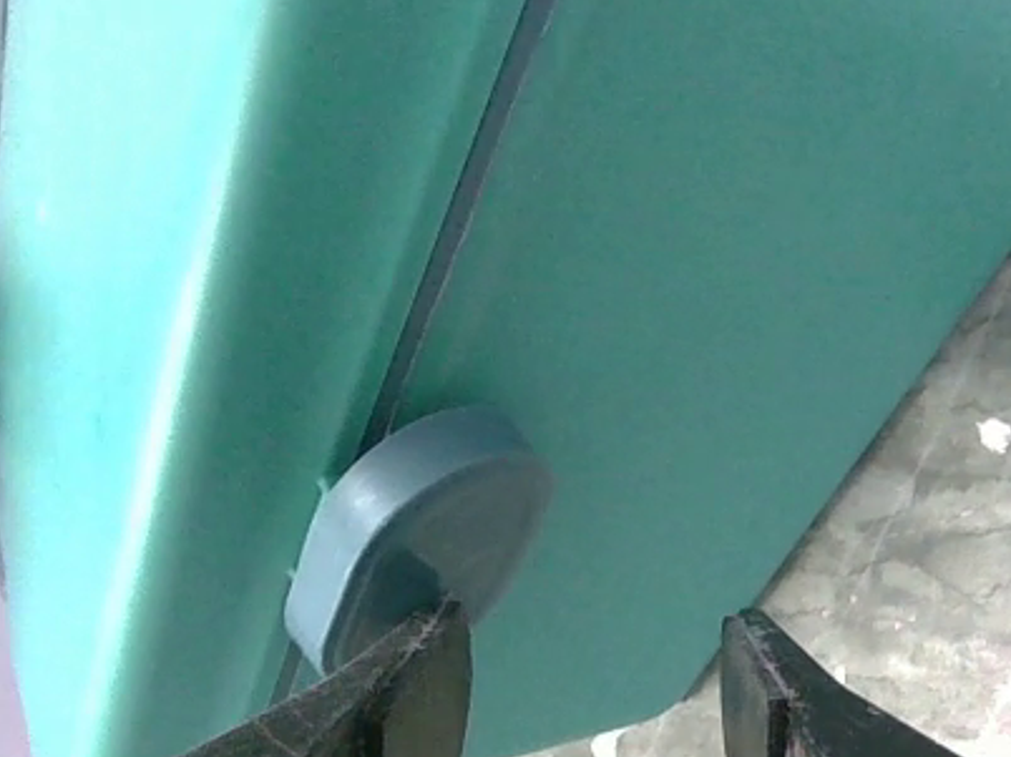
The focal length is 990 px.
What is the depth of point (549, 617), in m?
0.194
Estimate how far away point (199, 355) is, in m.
0.116
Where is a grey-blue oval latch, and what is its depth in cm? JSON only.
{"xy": [431, 519], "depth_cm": 13.4}
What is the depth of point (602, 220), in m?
0.129
